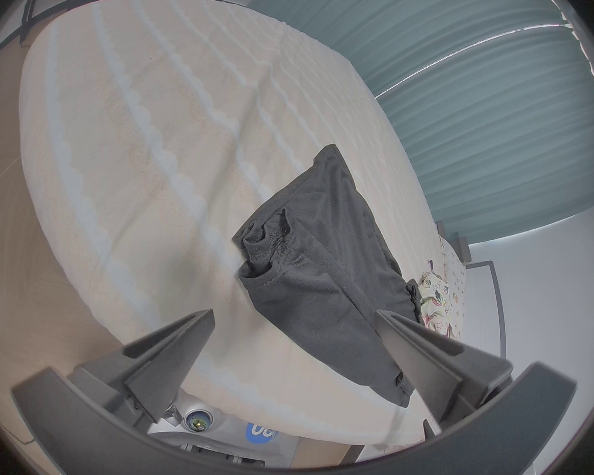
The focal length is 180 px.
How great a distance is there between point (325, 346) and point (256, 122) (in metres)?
0.284

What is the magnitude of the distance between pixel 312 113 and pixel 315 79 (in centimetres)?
17.8

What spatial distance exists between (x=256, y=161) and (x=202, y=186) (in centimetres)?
7.2

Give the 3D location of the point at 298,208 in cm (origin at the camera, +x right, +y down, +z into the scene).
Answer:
(0.2, -3.4, 20.2)

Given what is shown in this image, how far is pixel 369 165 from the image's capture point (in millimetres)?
412

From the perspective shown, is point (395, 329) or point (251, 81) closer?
point (395, 329)

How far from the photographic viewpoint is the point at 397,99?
3.409 ft

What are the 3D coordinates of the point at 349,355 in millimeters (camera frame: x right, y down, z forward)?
(71, 160, 208)

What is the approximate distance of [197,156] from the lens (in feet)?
0.448

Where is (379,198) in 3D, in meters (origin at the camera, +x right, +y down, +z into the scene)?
(0.201, -0.094, 0.401)

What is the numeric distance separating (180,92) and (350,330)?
0.349 metres

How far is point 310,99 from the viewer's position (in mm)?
296

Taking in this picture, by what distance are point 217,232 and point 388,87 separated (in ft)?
5.421

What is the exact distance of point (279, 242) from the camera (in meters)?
0.166

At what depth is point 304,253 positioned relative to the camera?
181 mm

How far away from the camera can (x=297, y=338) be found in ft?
0.546

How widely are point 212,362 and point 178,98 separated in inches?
9.91

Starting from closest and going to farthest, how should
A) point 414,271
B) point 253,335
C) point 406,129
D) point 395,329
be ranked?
1. point 395,329
2. point 253,335
3. point 414,271
4. point 406,129

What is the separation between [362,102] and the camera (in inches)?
23.36

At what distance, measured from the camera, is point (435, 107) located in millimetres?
926

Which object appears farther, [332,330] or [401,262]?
[401,262]

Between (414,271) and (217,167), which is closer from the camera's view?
(217,167)

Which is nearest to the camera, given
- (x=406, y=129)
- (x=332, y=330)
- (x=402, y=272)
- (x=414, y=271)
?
(x=332, y=330)
